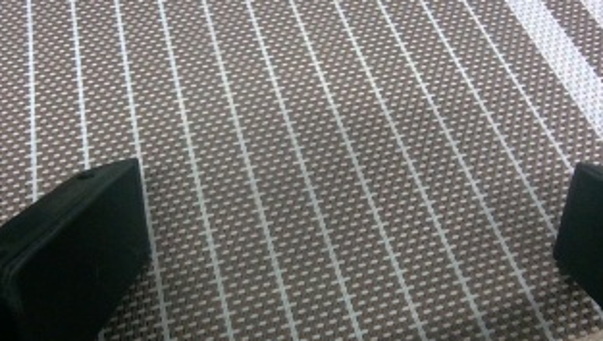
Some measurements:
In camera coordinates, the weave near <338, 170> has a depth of 0.105 m.
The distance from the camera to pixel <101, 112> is 0.114 m.
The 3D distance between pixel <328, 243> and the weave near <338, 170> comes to 0.019 m.
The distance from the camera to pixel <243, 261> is 0.096 m.
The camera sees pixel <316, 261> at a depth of 0.096 m.
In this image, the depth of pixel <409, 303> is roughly 0.091 m.
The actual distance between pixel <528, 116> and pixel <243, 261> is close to 0.083 m.
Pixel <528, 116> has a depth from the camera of 0.110 m.
